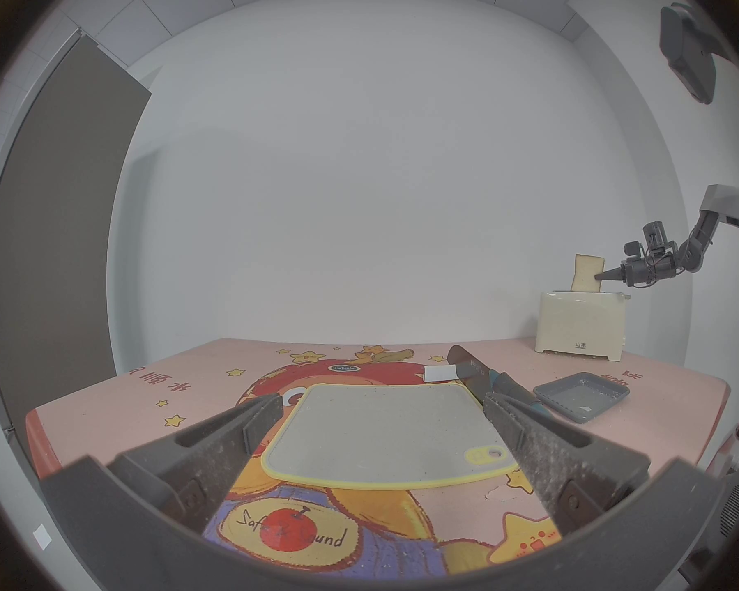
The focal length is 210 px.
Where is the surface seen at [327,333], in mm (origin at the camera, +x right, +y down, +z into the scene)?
(-119, 110, 606)

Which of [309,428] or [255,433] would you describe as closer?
[255,433]

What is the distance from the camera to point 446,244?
1.957 ft

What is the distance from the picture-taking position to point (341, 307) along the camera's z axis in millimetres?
603

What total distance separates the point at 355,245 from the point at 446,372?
40.7 centimetres

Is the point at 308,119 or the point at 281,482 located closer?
the point at 281,482

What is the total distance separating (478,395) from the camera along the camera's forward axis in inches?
10.49

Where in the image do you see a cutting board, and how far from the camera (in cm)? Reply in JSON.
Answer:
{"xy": [384, 436], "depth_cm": 21.4}

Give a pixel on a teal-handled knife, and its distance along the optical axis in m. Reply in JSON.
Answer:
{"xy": [487, 377], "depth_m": 0.242}

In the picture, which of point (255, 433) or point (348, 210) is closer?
point (255, 433)

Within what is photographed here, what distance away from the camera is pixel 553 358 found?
39.6cm

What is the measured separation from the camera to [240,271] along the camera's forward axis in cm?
59.9

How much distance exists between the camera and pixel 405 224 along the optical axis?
0.59 metres

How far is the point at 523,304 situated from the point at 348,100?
0.90 m

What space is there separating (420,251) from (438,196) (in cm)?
18.3

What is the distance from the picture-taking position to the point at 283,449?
0.606 feet

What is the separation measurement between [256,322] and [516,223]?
0.89m

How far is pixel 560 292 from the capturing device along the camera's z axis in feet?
1.37

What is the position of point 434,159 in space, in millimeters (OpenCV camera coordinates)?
(202, -425, 581)
